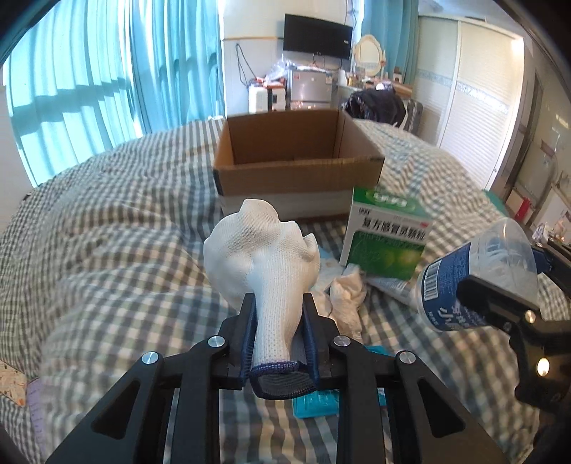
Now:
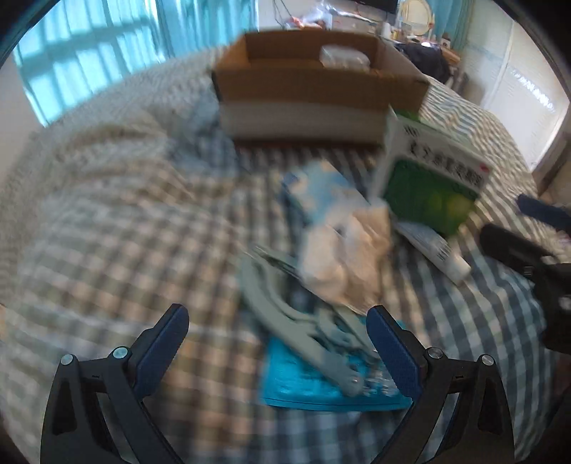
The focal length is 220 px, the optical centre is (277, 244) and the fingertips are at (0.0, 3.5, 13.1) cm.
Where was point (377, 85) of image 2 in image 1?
[341, 169]
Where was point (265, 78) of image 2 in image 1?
[256, 178]
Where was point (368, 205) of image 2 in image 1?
[345, 271]
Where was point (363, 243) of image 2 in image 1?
[345, 300]
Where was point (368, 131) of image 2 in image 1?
[338, 205]
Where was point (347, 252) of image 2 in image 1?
[334, 307]
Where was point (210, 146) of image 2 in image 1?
[211, 230]
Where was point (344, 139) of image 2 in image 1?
[319, 214]
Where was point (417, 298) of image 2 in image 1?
[391, 327]
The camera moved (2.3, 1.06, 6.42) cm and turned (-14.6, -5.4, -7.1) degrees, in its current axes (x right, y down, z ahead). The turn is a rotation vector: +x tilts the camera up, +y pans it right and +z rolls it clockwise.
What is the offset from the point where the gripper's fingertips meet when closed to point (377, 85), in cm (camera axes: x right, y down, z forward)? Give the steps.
Match in image 1: (341, 169)
Lens distortion: too large to triangulate
Depth ~ 14.5 cm
Right of the camera ~ 9.1 cm
Down from the camera ~ -14.5 cm
Offset = (right, down, depth) - fingertips = (9.1, -14.5, 14.5) - (0.0, 3.5, 13.1) = (9.1, -18.0, 1.4) cm
Would closing now pinch that exact spot? no
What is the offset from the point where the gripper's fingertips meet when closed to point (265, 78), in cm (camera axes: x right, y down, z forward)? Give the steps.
Match in image 1: (256, 178)
Lens distortion: too large to triangulate
Depth ~ 15.3 cm
Right of the camera ~ -1.1 cm
Down from the camera ~ -14.6 cm
Offset = (right, down, depth) - fingertips = (-1.1, -14.6, 15.3) - (0.0, 3.5, 13.1) = (-1.1, -18.1, 2.2) cm
Would closing now pinch that exact spot? no
